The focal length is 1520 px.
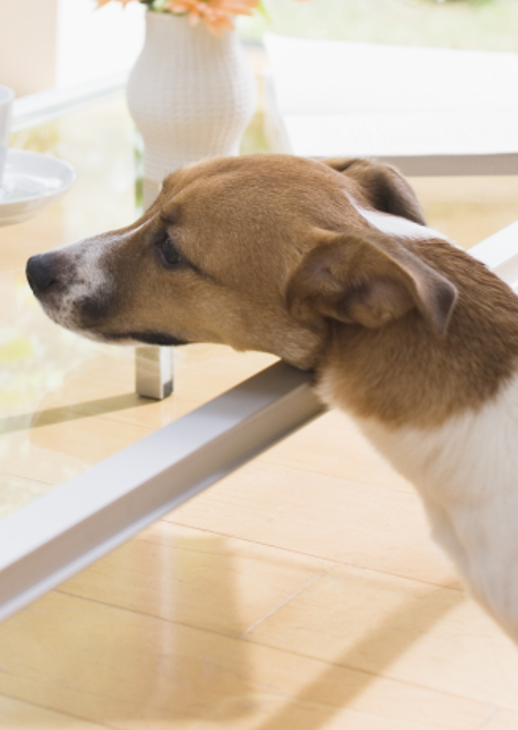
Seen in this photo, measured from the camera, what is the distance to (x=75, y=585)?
4.64 feet

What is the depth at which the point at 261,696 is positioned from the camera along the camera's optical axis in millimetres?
1268

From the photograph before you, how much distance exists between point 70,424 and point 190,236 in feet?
0.51

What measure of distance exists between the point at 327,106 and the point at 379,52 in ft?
0.78

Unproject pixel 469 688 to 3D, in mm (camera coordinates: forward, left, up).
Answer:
(1298, -176, -271)

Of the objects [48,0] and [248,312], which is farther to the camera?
[48,0]

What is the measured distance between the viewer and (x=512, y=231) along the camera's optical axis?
1242 mm

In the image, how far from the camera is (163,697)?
1255 millimetres

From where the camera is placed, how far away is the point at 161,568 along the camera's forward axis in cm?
144

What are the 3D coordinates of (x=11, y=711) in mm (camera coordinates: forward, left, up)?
(1223, 200, -280)

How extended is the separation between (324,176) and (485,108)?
646 millimetres

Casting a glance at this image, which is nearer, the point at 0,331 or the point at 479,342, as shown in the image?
the point at 479,342

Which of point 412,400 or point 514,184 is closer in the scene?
point 412,400

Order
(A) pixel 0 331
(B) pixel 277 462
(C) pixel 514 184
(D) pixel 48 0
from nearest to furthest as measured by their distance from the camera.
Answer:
(A) pixel 0 331
(C) pixel 514 184
(B) pixel 277 462
(D) pixel 48 0

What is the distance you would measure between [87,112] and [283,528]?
21.8 inches

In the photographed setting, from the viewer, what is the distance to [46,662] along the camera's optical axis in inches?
50.6

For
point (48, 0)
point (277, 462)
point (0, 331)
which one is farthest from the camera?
point (48, 0)

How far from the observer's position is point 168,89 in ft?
4.76

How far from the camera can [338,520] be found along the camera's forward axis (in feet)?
5.09

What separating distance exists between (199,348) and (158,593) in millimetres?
380

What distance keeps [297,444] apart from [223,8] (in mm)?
510

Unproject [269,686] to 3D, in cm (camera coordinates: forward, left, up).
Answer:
(128, -1, -27)

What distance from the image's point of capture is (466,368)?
90cm
